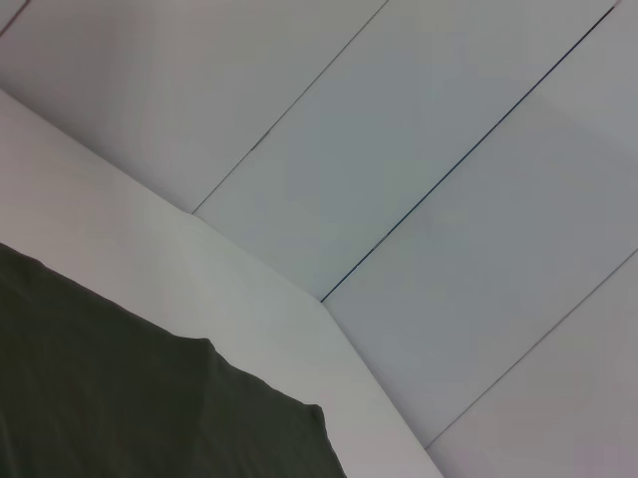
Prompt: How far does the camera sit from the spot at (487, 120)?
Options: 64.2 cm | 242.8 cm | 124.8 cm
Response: 124.8 cm

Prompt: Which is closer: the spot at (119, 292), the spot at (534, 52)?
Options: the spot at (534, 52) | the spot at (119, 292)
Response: the spot at (119, 292)

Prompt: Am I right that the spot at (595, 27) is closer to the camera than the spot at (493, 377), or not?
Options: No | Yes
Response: No

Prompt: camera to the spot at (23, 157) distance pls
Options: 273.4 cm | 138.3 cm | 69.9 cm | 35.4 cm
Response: 69.9 cm

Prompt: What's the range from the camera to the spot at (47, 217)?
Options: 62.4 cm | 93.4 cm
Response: 62.4 cm

